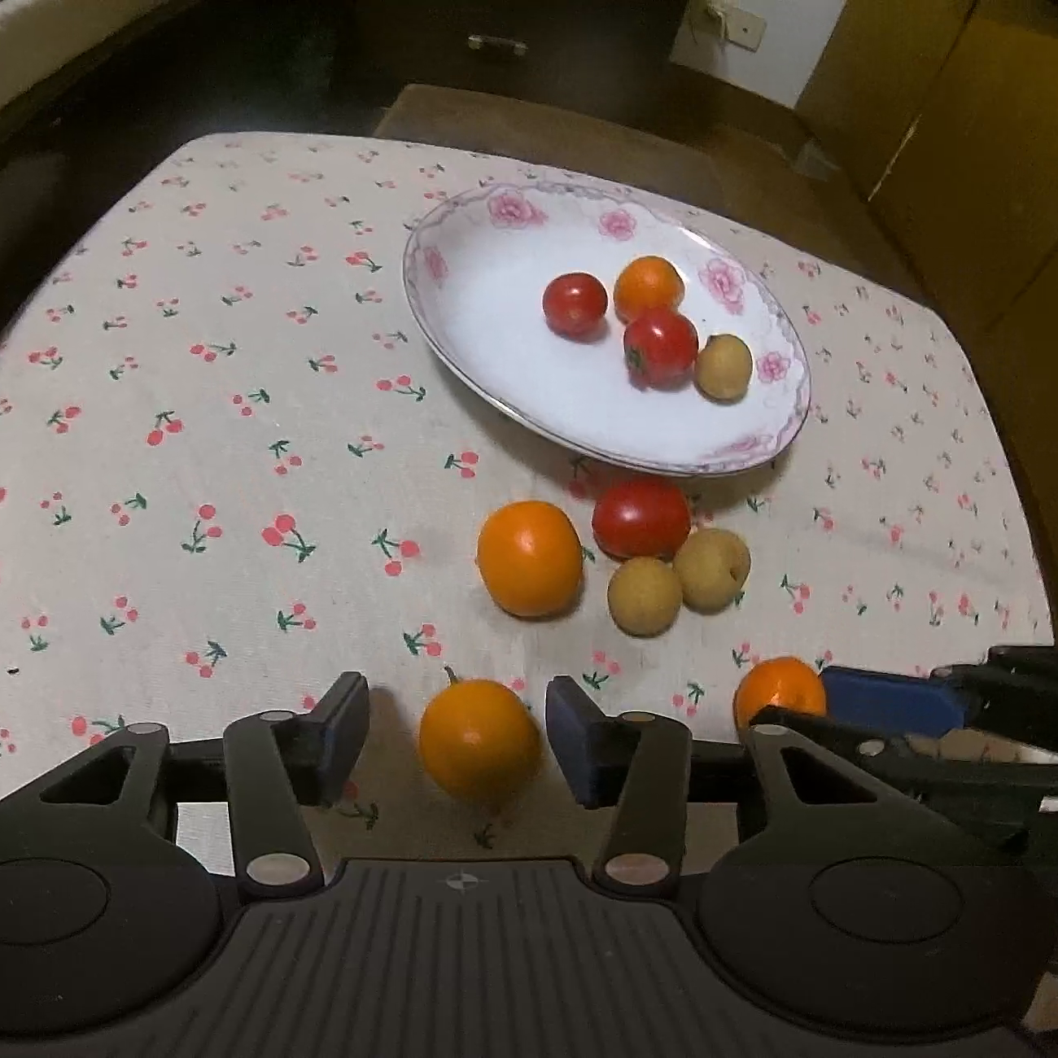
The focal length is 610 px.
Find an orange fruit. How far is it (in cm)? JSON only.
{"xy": [480, 736], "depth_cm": 14.4}
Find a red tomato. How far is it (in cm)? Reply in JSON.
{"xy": [641, 517], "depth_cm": 20.1}
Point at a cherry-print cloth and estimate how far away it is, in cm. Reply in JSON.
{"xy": [178, 487], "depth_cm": 20.0}
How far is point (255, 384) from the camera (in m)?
0.224
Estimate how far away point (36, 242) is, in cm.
24.6
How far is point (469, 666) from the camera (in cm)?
19.1
